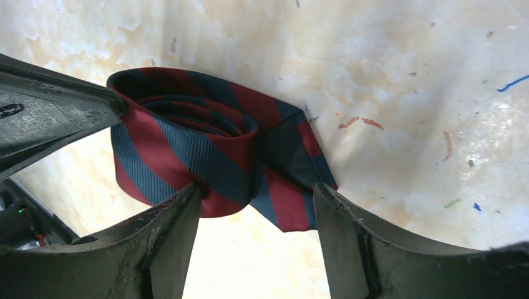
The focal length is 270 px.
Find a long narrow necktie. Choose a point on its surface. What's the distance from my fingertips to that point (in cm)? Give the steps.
Where the fingertips would meet: pixel (257, 188), depth ≈ 14.9 cm
Long narrow necktie: pixel (219, 149), depth ≈ 13.4 cm
Ahead = object depth - fingertip depth = 13.4 - 14.9 = -1.5 cm
Right of the fingertips ≈ -1.9 cm
Down from the fingertips ≈ -2.1 cm
Distance = sqrt(ahead^2 + right^2 + down^2) = sqrt((-1.5)^2 + (-1.9)^2 + (-2.1)^2) = 3.2 cm
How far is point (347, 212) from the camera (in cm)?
10.0
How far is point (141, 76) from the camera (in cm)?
16.2
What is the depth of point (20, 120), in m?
0.113
